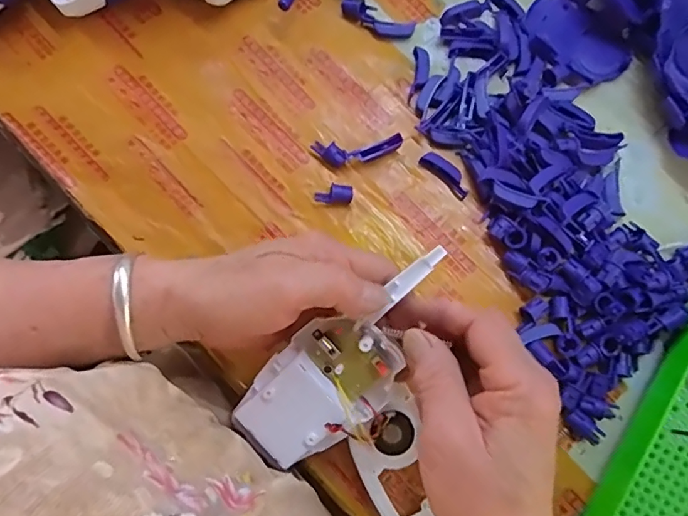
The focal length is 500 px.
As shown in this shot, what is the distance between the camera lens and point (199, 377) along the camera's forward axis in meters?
0.335

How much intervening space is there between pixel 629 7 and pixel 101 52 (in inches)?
15.82

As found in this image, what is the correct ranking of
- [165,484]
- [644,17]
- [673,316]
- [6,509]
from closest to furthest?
[6,509]
[165,484]
[673,316]
[644,17]

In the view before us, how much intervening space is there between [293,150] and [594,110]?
0.760ft

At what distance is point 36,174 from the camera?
89.1cm

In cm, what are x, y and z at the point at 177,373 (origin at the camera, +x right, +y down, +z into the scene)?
(-10.9, 7.6, 33.1)

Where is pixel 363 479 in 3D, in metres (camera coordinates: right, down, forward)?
(0.013, 0.146, 0.329)

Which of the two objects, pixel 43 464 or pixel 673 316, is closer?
pixel 43 464

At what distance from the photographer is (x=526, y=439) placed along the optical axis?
21.9cm

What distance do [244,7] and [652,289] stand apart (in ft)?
1.212

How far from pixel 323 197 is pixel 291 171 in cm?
3.2

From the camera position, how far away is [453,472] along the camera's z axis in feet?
0.733

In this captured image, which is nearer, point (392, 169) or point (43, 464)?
point (43, 464)

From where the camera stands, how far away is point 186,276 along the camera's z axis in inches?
10.27

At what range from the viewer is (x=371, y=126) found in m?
0.381

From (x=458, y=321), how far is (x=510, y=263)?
0.379 ft

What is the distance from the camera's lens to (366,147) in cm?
36.9

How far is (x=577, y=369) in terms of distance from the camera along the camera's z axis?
1.093 feet

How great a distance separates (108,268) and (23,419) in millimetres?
91

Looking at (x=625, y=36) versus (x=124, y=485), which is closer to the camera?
(x=124, y=485)

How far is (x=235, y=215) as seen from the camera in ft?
1.200

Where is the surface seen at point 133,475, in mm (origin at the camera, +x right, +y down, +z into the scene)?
(-90, 92, 214)

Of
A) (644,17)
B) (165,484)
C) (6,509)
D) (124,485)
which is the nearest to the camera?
(6,509)
